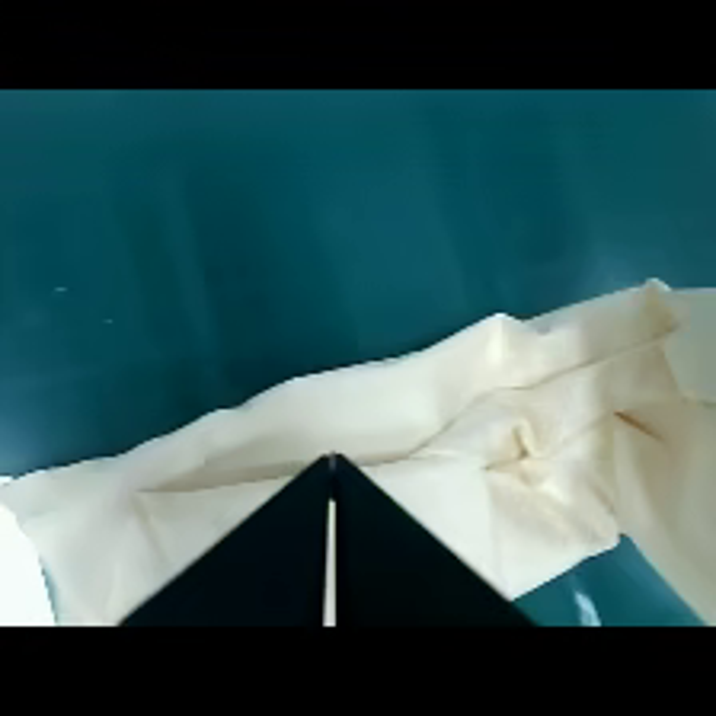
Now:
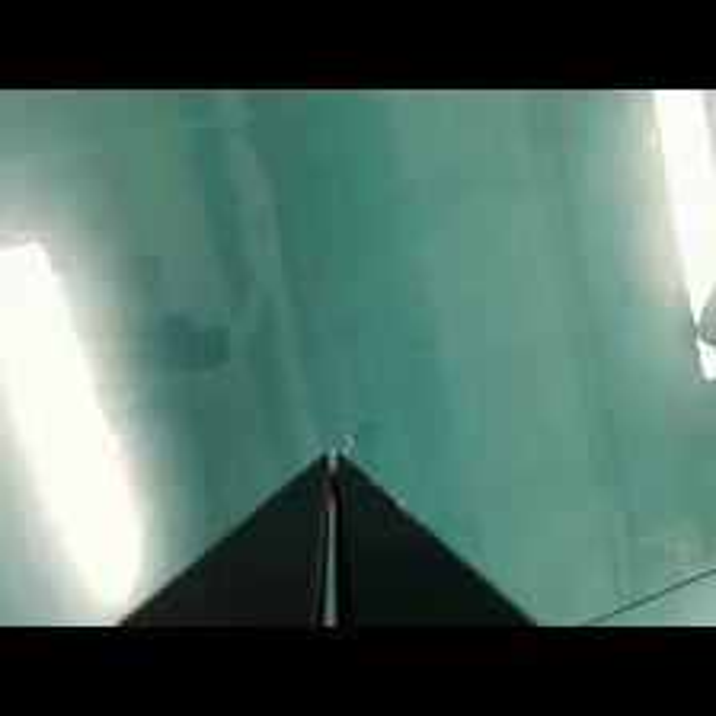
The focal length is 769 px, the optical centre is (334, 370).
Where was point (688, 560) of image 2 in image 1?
out of view
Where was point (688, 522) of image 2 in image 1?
out of view
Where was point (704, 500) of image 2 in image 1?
out of view
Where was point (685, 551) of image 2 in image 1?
out of view
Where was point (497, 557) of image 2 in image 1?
out of view
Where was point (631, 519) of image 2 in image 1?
out of view
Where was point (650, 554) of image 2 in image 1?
out of view
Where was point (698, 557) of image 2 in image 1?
out of view
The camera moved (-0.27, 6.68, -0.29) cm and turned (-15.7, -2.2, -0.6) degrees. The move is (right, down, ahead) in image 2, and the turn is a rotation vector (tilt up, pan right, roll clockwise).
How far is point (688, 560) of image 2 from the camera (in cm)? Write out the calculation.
Same point in image 1: out of view, so can't triangulate
Depth ≈ 51.2 cm
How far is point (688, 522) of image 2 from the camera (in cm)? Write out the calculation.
Same point in image 1: out of view, so can't triangulate
Depth ≈ 50.8 cm
